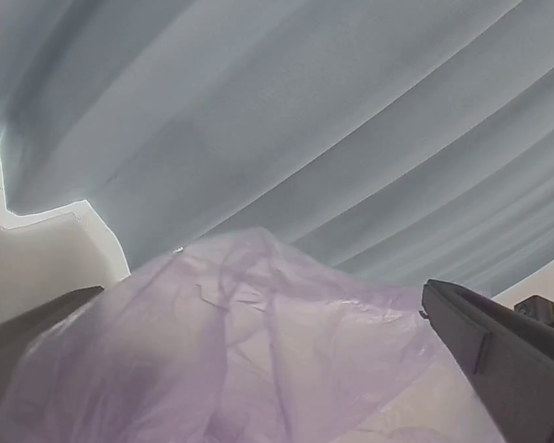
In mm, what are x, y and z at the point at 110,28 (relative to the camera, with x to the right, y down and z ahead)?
(-171, -188, 286)

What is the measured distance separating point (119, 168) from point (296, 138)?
28.2cm

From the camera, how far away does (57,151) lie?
347 millimetres

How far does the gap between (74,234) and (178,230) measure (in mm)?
192

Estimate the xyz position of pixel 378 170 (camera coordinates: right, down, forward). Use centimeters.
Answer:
(15.3, -7.3, 50.8)

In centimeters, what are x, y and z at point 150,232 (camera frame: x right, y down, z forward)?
(-20.0, 2.2, 53.8)

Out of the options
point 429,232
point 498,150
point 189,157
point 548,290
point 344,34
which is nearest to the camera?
point 344,34

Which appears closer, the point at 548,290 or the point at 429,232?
the point at 429,232

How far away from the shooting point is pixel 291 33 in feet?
1.148

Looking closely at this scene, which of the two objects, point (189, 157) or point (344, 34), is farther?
point (189, 157)

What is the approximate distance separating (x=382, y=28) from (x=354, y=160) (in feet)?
0.719

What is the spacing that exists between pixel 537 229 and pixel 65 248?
4.840ft

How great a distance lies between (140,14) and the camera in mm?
264

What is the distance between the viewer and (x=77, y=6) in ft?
0.975

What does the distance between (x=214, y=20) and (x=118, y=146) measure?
0.229 metres

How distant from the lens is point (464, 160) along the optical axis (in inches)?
23.36

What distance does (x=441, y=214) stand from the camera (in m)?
0.764

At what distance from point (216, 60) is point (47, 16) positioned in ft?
0.633

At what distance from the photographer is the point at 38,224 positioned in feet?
1.588

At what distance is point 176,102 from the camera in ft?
1.296

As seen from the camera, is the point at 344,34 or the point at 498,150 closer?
the point at 344,34

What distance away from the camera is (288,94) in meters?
0.383

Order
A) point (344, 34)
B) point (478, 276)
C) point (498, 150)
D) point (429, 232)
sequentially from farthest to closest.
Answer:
point (478, 276) > point (429, 232) > point (498, 150) > point (344, 34)
